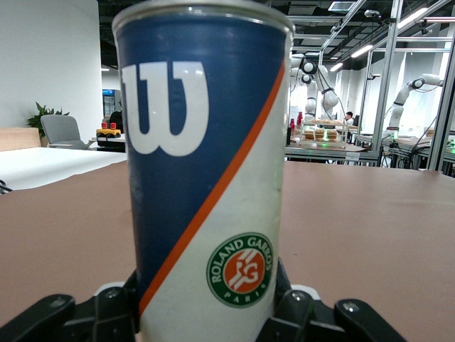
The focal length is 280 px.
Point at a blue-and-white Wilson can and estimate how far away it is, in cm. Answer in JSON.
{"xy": [204, 64], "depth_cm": 8.5}
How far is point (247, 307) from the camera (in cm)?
10.8
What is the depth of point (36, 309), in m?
0.101
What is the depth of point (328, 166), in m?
1.092
